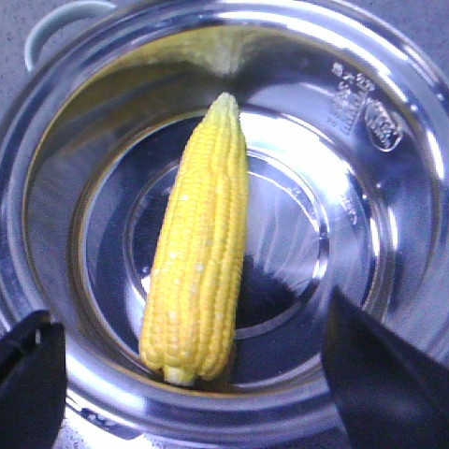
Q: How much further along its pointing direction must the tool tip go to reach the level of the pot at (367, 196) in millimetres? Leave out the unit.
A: 167
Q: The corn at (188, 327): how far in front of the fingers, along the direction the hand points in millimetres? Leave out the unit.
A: 93
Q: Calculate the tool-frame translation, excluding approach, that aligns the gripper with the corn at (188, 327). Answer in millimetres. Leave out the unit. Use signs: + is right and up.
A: -1, -60
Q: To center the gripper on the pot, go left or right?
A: right
